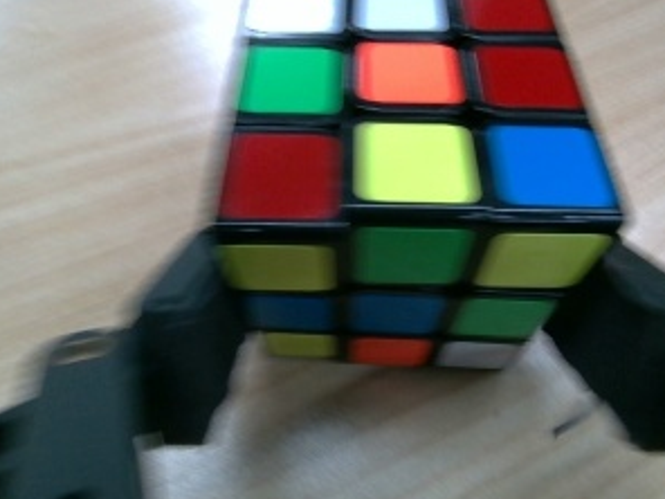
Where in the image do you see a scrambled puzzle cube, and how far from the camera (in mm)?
[412,165], 64 mm

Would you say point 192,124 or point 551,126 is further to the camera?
point 192,124

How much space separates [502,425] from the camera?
0.104 meters

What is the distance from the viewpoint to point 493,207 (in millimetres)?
60

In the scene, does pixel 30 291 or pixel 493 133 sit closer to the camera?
pixel 493 133

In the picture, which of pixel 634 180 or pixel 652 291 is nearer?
pixel 652 291

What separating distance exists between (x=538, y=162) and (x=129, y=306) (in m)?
0.101

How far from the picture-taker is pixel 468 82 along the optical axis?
7.1cm

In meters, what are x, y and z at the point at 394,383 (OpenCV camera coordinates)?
(0.014, 0.030, 0.110)

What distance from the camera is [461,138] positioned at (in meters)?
0.066

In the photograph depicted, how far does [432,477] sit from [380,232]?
63 millimetres

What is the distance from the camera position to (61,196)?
141 mm

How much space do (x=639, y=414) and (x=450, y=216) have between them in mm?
42

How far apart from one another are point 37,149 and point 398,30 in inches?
4.94

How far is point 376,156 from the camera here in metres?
0.065

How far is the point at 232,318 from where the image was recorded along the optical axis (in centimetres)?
7.9

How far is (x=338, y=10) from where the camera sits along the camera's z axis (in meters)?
0.081

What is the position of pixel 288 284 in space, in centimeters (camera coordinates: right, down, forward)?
(-0.7, 0.5, 7.4)
